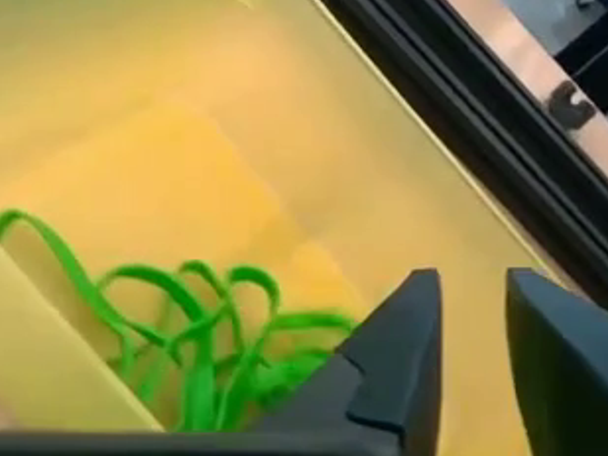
### Which is closest to the camera between pixel 235,54 and pixel 512,154?
pixel 235,54

### Give me the difference in range between pixel 372,8 and pixel 477,401, the first being farther. Write numbers in words.
seven centimetres

### Give me the difference in range between pixel 40,382 and pixel 418,331, the first being farther. Write numbers in words.
seven centimetres

